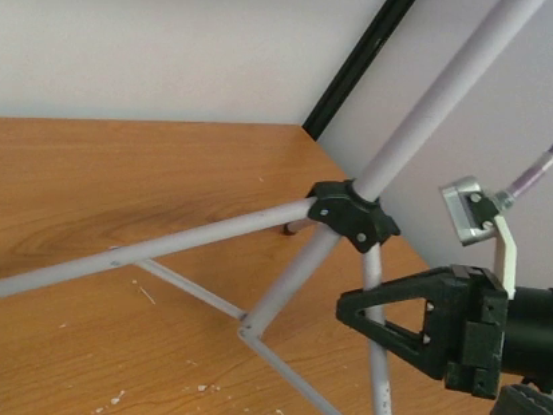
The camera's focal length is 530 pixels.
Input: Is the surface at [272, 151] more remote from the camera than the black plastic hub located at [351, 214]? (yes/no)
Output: yes
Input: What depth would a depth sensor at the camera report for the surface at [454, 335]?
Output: 33.2 centimetres
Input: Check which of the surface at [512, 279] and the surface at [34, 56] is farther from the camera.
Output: the surface at [34, 56]
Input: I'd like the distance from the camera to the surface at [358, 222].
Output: 35.7 centimetres
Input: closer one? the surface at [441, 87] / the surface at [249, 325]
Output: the surface at [441, 87]
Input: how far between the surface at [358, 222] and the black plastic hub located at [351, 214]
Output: 0.7 centimetres
